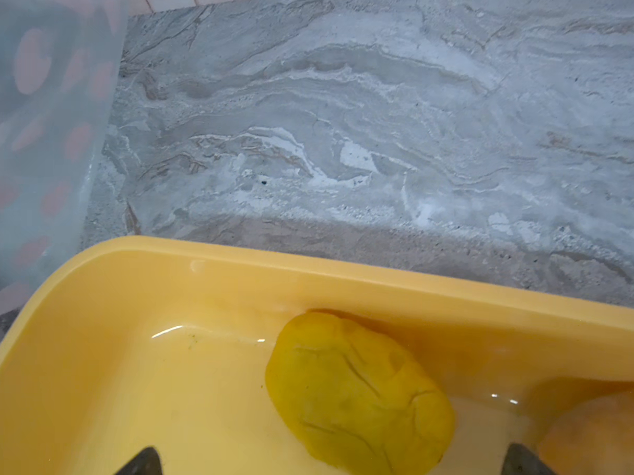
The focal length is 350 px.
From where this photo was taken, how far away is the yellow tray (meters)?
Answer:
Approx. 0.22 metres
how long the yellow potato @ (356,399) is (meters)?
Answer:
Approx. 0.08 metres
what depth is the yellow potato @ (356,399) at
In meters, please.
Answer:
Approx. 0.14 metres
